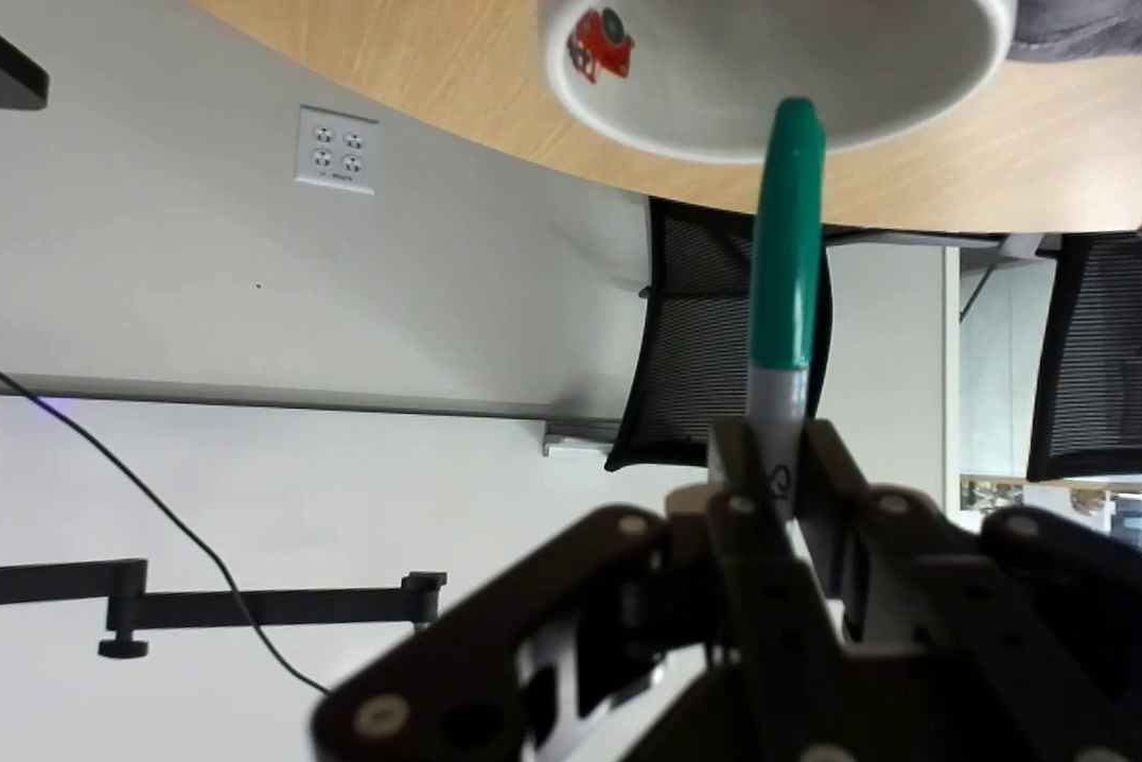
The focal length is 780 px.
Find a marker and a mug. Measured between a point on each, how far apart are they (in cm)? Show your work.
Marker: pixel (785, 269), depth: about 15.4 cm
Mug: pixel (671, 70), depth: about 18.2 cm
Difference across the image: about 5.5 cm
Depth difference = 18.2 - 15.4 = 2.8 cm
Distance = sqrt(difference across the image^2 + depth difference^2) = sqrt(5.5^2 + 2.8^2) = 6.2 cm
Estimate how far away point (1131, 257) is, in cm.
111.2
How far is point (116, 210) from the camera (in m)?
1.104
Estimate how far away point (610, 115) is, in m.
0.169
